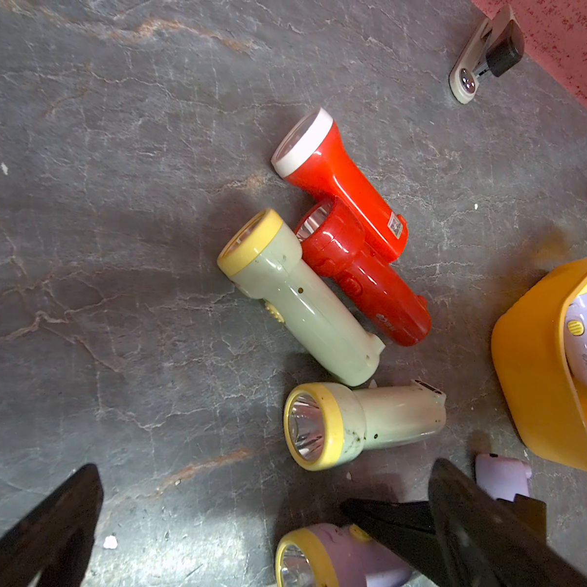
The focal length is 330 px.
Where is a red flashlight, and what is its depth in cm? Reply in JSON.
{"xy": [342, 258], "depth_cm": 21.2}
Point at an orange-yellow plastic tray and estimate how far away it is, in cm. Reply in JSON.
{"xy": [583, 426], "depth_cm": 26.8}
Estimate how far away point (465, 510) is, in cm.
7.9
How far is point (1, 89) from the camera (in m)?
0.170
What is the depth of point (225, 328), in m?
0.207
